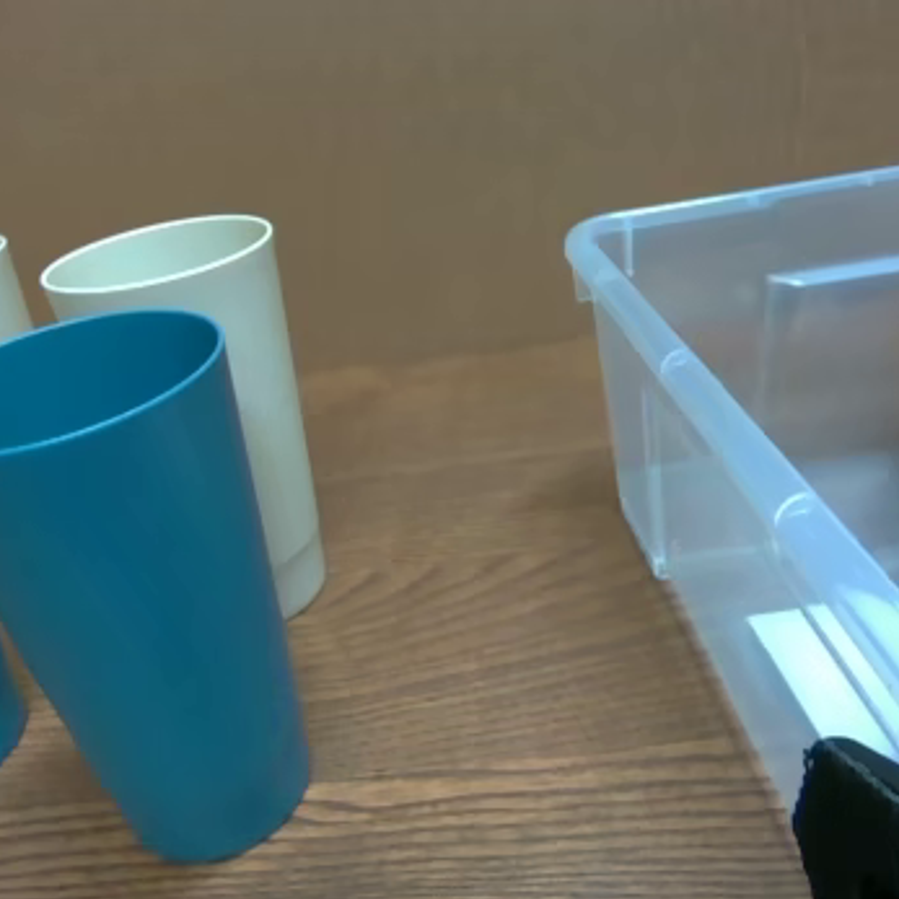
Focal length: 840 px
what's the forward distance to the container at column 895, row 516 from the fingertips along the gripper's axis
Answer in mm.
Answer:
The axial distance from the jaws to the container at column 895, row 516 is 251 millimetres.
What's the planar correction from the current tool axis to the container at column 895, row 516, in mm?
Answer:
To line the gripper up with the container at column 895, row 516 in its own frame, it should move 221 millimetres to the right and 108 millimetres down.
